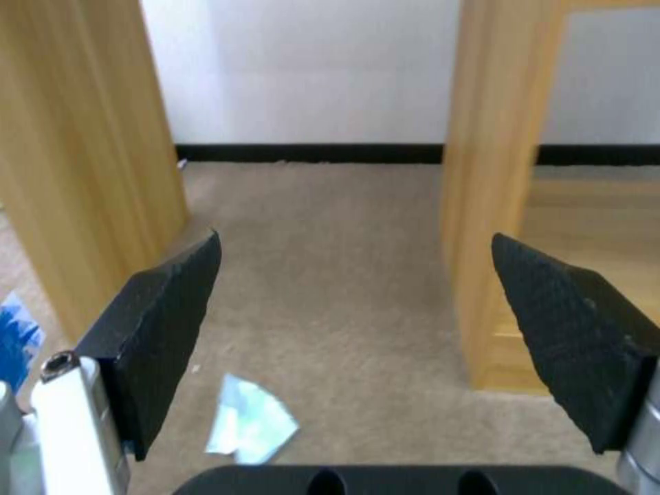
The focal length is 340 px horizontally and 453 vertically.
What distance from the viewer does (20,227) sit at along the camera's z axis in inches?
19.68

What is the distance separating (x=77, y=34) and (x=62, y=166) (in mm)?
174

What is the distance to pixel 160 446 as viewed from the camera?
49.0cm

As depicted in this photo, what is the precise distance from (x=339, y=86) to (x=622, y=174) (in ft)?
2.71

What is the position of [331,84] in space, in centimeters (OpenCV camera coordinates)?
(-0.2, -36.5, 99.2)

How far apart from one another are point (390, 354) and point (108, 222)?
0.57m

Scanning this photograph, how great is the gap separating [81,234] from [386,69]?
79.2 centimetres

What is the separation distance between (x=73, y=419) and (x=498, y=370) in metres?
0.53

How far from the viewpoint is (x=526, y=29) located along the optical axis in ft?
1.13

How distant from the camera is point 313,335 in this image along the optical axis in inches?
24.12

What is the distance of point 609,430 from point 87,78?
75.7 cm

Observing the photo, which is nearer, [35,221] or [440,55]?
[35,221]

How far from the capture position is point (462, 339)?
22.70 inches

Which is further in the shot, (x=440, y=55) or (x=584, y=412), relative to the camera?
(x=440, y=55)

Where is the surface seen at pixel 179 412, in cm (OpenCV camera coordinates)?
(-24.1, 19.5, 52.5)

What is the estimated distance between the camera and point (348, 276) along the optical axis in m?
0.72

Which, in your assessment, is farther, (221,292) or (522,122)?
(221,292)

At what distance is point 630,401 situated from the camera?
7.2 cm

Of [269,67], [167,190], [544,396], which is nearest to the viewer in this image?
[544,396]

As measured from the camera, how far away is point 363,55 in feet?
3.10

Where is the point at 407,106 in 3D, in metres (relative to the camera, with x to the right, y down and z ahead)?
(0.224, -0.313, 0.987)

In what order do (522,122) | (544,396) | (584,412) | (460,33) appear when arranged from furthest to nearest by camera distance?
(460,33), (544,396), (522,122), (584,412)

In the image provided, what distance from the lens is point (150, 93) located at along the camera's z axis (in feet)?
2.45
